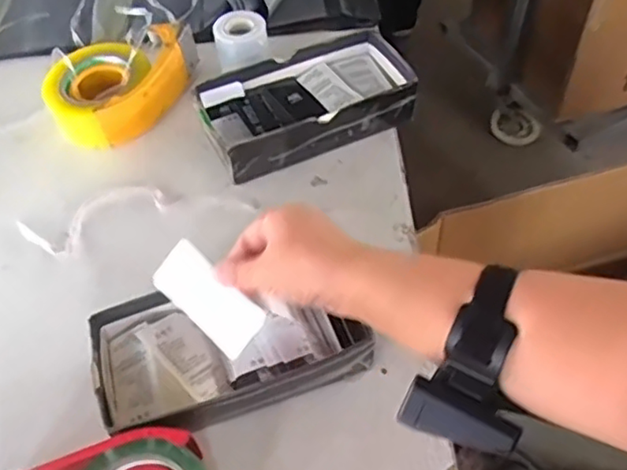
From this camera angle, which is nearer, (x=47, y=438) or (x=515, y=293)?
(x=515, y=293)

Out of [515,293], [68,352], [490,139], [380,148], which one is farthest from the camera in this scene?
[490,139]

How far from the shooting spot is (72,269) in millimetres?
613

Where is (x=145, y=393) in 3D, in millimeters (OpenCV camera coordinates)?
(-133, 126, 500)

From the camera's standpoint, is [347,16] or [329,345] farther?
[347,16]

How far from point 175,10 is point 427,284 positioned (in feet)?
2.078

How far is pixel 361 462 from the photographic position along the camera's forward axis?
48.6cm

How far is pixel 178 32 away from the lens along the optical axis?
731mm

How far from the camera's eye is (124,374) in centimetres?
51.5

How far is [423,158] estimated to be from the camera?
79.20 inches

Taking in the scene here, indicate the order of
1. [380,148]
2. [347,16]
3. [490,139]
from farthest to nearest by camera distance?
1. [490,139]
2. [347,16]
3. [380,148]

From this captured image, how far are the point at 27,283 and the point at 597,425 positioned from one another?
0.505m

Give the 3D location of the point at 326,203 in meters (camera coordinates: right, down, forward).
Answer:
(0.014, -0.032, 0.640)

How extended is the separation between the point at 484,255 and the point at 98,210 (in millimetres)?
655

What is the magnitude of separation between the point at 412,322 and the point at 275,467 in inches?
6.92

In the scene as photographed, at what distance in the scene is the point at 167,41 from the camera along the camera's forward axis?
0.725 m

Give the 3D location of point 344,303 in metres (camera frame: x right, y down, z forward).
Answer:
(0.021, 0.045, 0.421)

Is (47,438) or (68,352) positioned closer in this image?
(47,438)

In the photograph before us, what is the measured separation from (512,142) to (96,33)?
1.449 meters

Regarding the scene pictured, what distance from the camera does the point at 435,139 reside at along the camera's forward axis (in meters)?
1.963

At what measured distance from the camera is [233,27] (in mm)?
741

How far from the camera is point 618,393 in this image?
35.5cm

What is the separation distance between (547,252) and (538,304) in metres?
0.799
